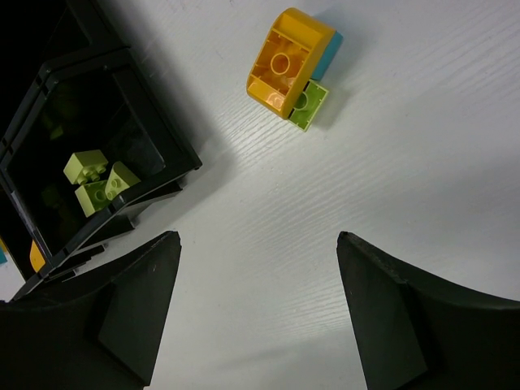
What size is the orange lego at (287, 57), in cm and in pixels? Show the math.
Physical size: about 5.9 cm
Edges: (262, 104), (310, 17)
Size in pixels = sqrt((310 - 262)^2 + (104 - 17)^2) = 99 px
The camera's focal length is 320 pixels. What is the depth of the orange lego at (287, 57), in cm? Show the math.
Distance from the camera = focal length * physical size / size in pixels = 320 * 5.9 / 99 = 19.1 cm
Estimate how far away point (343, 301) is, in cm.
25.7
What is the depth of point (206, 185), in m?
0.297
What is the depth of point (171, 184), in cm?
29.4
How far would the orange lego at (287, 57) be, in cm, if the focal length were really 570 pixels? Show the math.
Distance from the camera = focal length * physical size / size in pixels = 570 * 5.9 / 99 = 34.0 cm
